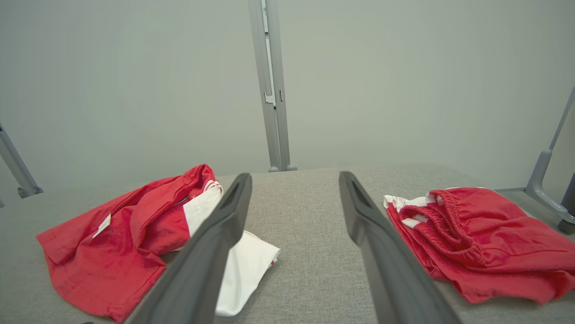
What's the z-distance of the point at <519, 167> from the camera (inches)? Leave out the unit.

31.8

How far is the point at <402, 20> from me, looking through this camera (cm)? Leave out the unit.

62.6

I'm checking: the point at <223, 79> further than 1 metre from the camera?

no

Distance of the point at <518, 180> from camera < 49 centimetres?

no

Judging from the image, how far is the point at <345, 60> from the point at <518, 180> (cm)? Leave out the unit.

83.9

